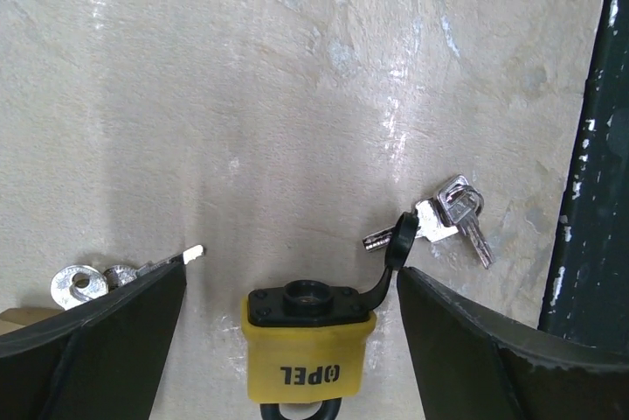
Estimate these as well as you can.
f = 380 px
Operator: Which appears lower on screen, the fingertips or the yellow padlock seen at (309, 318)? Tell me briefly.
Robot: The yellow padlock seen at (309, 318) is lower in the image.
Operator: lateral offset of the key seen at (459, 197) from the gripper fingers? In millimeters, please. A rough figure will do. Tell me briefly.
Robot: My estimate is 69 mm to the right.
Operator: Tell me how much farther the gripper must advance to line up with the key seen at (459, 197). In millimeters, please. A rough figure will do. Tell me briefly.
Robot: Around 26 mm to go.
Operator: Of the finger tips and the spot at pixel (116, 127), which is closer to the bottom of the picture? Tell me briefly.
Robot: The finger tips are nearer the bottom of the picture than the spot at pixel (116, 127).
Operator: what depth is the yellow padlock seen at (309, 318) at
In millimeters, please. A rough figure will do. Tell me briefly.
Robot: It's roughly 135 mm from the lens.
